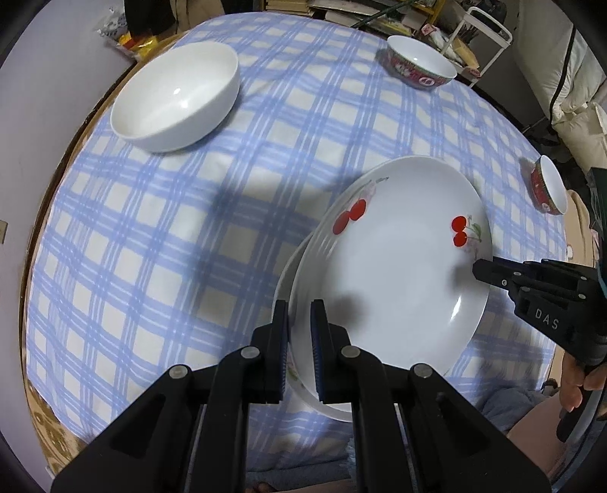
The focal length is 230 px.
**please estimate depth for the spot at pixel (x=127, y=154)**
19.7 centimeters

**Which is at a greater distance from the camera, the spot at pixel (x=399, y=59) or the spot at pixel (x=358, y=403)?**
The spot at pixel (x=399, y=59)

**Which is further into the scene, the spot at pixel (x=332, y=353) or the spot at pixel (x=475, y=170)?**
The spot at pixel (x=475, y=170)

